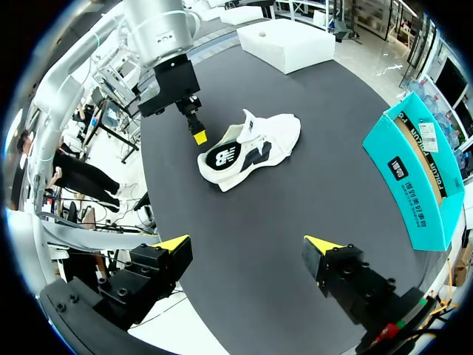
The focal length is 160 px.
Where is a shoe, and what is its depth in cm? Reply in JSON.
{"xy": [259, 143], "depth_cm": 34.7}
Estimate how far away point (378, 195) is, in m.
0.32
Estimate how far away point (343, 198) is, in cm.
34.2
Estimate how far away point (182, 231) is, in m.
0.41
